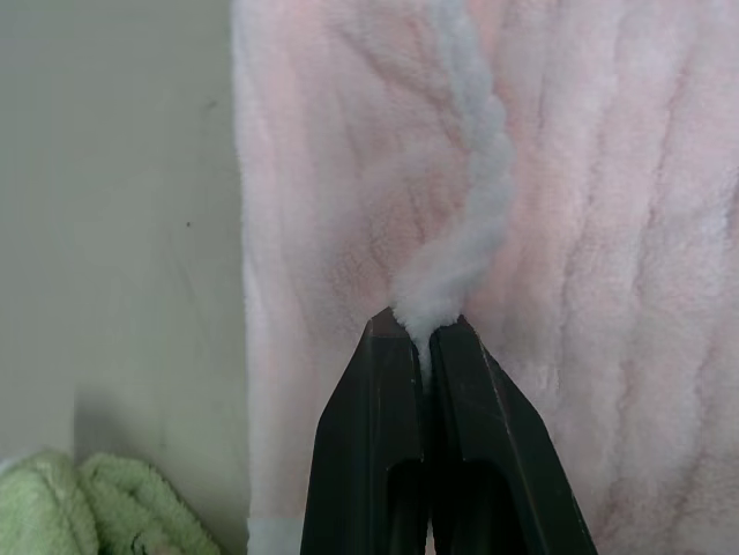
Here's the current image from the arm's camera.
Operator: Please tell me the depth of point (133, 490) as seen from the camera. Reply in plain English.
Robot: The estimated depth of point (133, 490) from the camera is 16.8 cm.
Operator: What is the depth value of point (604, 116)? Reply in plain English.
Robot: In this image, the depth of point (604, 116) is roughly 8.7 cm.
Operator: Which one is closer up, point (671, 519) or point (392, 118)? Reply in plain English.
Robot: In this photo, of point (671, 519) and point (392, 118), the one closer to the camera is point (671, 519).
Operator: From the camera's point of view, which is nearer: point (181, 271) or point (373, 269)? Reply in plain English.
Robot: Of point (181, 271) and point (373, 269), the shallower in depth is point (373, 269).
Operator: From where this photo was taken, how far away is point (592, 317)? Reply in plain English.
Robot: Seen from the camera, point (592, 317) lies at a depth of 8.5 cm.
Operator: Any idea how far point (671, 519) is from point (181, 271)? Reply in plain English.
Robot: The distance of point (671, 519) from point (181, 271) is about 15.8 cm.
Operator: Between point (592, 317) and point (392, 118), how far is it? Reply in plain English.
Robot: The distance separating point (392, 118) and point (592, 317) is roughly 6.3 cm.
